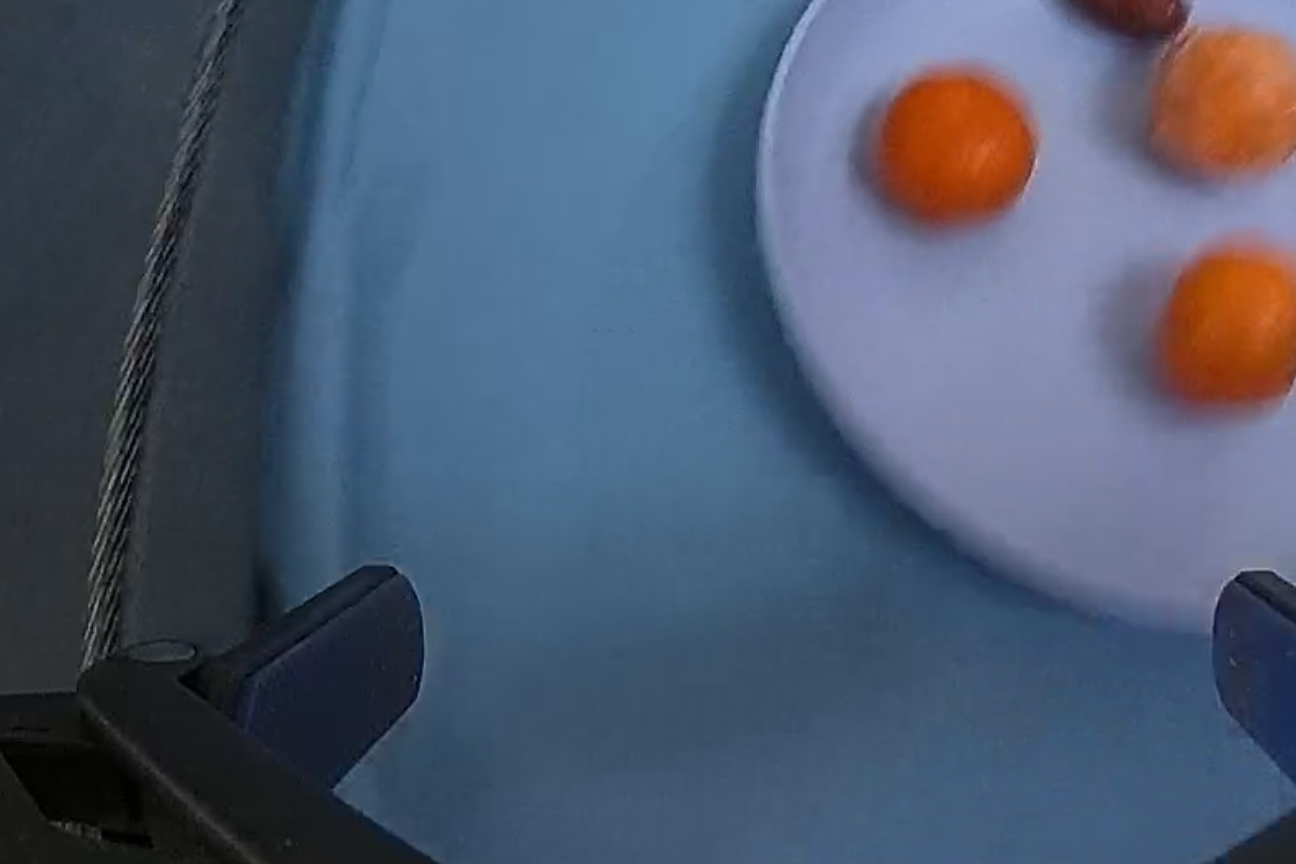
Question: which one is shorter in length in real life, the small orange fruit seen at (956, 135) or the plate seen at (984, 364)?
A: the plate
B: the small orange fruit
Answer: B: the small orange fruit

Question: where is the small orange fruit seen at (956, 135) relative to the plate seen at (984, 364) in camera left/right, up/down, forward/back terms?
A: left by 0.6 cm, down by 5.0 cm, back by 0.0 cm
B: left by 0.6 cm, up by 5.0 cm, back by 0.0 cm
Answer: B: left by 0.6 cm, up by 5.0 cm, back by 0.0 cm

